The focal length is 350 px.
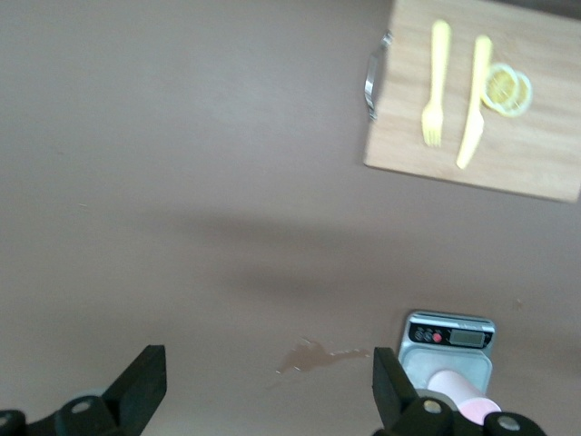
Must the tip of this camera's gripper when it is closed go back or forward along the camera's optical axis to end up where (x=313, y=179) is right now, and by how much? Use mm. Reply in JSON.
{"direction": "forward", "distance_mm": 335}

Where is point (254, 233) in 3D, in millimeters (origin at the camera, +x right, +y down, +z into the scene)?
(-56, 17, 506)

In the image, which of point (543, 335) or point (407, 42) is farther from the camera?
point (543, 335)

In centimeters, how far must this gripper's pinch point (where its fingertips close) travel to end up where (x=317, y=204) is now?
35.5

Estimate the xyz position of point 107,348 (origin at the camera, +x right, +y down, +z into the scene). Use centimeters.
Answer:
(-27.6, 18.8, 51.9)

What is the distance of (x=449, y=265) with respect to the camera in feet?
1.775

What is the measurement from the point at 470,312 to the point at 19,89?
28.20 inches

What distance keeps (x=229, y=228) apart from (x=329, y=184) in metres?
0.155

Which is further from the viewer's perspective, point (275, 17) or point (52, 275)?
point (52, 275)

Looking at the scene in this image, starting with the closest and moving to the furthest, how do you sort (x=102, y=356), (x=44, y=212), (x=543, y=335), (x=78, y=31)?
(x=78, y=31) → (x=44, y=212) → (x=102, y=356) → (x=543, y=335)

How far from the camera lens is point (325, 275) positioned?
0.527 metres

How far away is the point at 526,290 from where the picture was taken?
56.1 centimetres

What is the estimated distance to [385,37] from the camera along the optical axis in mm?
468

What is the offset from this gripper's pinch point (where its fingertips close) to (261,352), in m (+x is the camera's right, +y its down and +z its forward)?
(-0.038, 0.140, 0.377)

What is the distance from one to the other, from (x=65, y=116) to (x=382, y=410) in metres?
0.509

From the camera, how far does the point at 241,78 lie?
46.6 cm

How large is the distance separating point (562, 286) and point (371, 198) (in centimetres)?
35.5

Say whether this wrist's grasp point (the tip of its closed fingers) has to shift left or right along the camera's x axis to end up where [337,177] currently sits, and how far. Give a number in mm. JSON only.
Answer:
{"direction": "right", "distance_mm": 73}

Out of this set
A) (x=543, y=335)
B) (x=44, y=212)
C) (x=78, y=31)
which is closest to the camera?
(x=78, y=31)

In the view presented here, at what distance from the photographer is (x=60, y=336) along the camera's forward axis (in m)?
0.509

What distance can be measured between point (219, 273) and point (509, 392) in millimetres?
529

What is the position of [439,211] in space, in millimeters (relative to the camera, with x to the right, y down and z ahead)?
(219, -16, 524)

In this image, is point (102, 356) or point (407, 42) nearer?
point (407, 42)

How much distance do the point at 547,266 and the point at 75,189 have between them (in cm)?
71.6

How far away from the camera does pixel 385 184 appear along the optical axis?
50.9cm

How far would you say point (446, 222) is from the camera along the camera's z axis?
52.8 centimetres

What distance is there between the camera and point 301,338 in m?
0.543
